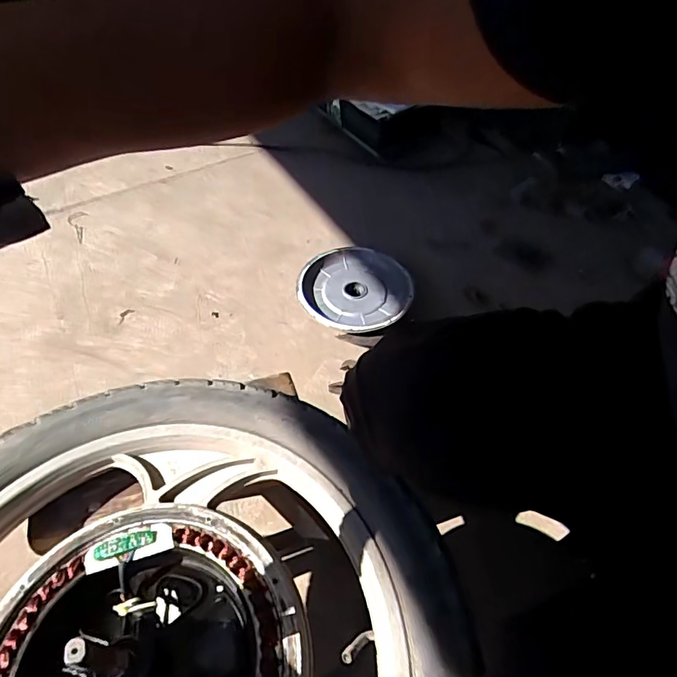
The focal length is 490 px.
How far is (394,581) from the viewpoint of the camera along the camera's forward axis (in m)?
0.361

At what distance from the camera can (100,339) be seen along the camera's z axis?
2.955 ft

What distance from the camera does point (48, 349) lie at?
882 mm

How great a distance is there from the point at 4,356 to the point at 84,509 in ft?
1.813

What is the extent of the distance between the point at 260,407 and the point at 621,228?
37.39 inches

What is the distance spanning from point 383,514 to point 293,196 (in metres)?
0.881

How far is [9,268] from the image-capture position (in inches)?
37.97

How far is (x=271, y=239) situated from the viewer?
107.1cm

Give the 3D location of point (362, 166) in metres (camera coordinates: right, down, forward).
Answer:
(0.057, -0.412, 1.174)

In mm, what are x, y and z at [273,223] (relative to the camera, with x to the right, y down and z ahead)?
(-145, -256, 1089)

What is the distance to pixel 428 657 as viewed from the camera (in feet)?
1.063

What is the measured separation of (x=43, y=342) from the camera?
0.887 meters

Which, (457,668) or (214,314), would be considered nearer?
(457,668)

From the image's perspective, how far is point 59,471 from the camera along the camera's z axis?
0.419 meters

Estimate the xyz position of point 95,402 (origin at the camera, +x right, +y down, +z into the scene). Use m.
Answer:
(-0.224, 0.059, 0.451)

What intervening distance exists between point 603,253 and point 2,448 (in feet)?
3.458

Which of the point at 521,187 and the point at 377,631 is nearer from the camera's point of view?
the point at 377,631

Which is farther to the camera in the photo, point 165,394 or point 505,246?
point 505,246

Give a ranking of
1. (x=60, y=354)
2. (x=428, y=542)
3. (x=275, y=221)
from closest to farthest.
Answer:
1. (x=428, y=542)
2. (x=60, y=354)
3. (x=275, y=221)

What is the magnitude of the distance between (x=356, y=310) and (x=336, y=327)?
6.4cm

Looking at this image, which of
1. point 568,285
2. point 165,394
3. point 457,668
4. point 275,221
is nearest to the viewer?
point 457,668

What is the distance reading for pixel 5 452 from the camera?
1.355 ft

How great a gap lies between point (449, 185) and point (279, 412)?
0.891 meters
